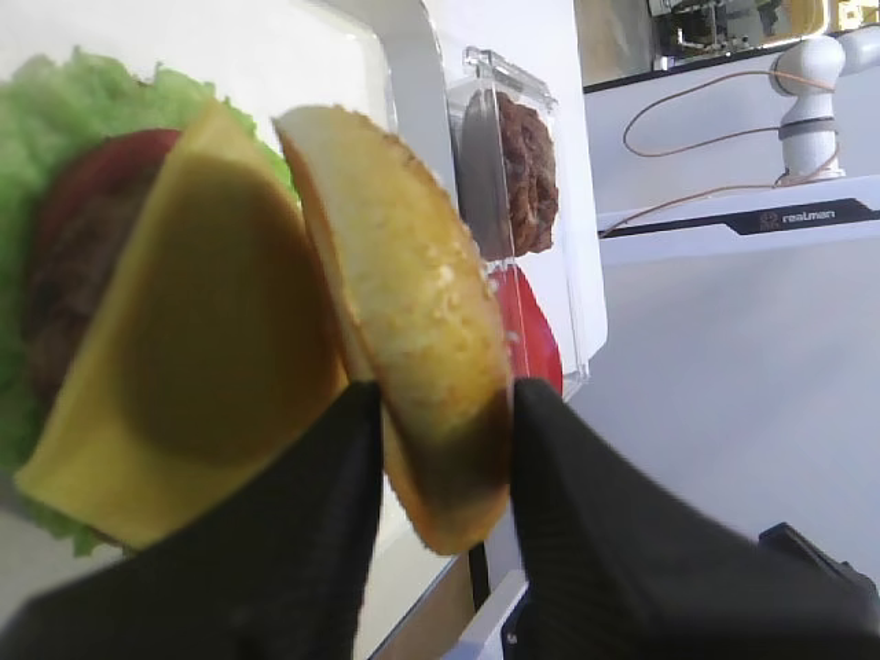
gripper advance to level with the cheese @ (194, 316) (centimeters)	2.0
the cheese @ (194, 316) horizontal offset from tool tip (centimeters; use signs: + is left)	+4.9
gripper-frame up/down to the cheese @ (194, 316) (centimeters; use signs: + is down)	-1.8
